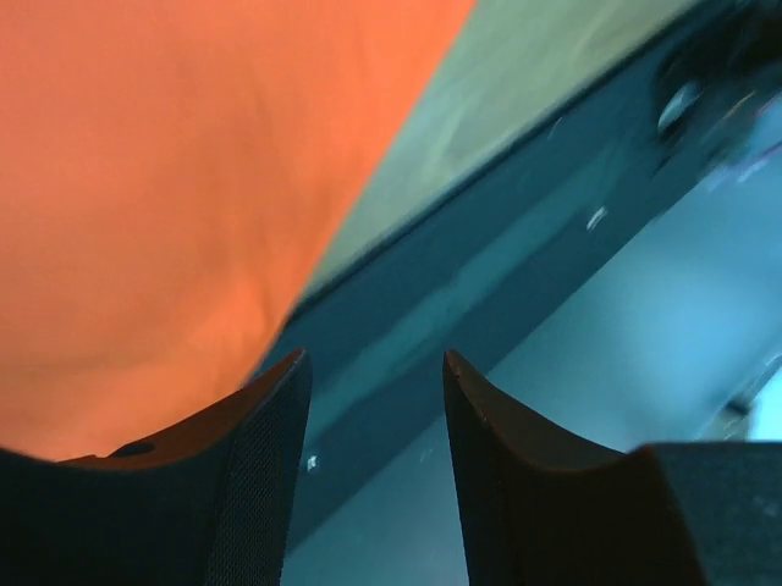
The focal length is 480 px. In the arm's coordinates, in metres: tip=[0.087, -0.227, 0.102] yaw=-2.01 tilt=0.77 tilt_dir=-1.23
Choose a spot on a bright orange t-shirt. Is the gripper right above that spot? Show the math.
Bright orange t-shirt: pixel (191, 143)
Spot straight below the gripper: (274, 285)
Offset right in the picture: about -0.027 m
Offset up in the picture: about 0.062 m
Picture right, in the arm's axes = (cos(yaw), sin(yaw)) = (cos(-2.01), sin(-2.01)) = (-0.425, -0.905)
Picture up, in the arm's axes = (-sin(yaw), cos(yaw)) = (0.905, -0.425)
Move = offset right * picture right + offset up * picture up = -0.027 * (-0.425, -0.905) + 0.062 * (0.905, -0.425) = (0.068, -0.002) m
Goal = tip + move = (0.087, -0.227) + (0.068, -0.002) = (0.155, -0.229) m
Length of the move = sqrt(0.068^2 + (-0.002)^2) = 0.068 m
Lined up (within 0.02 m)? 0.068 >= 0.02, so no
